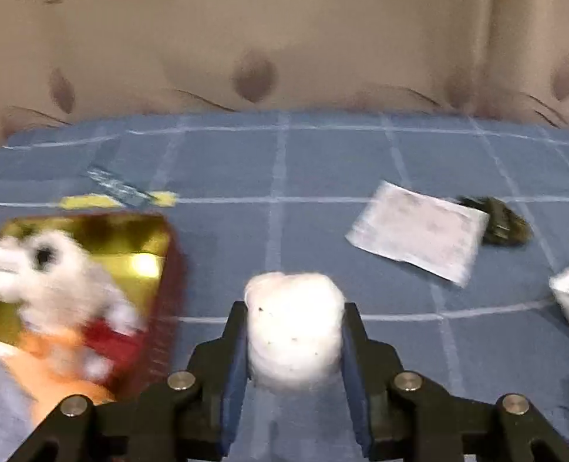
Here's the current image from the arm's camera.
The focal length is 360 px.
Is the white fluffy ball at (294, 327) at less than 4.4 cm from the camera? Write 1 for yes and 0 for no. 0
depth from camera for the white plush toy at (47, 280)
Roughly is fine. Its depth is about 18 cm.
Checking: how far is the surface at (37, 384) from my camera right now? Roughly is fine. It's about 15 cm away.
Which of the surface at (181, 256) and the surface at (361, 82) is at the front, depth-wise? The surface at (181, 256) is nearer the lens.
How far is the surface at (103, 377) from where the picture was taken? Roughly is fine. Approximately 18 cm.
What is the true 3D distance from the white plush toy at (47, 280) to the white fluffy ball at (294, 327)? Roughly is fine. 16 cm
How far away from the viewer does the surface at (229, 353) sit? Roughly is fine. It's roughly 9 cm from the lens.
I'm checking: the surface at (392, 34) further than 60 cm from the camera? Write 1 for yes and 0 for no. 0
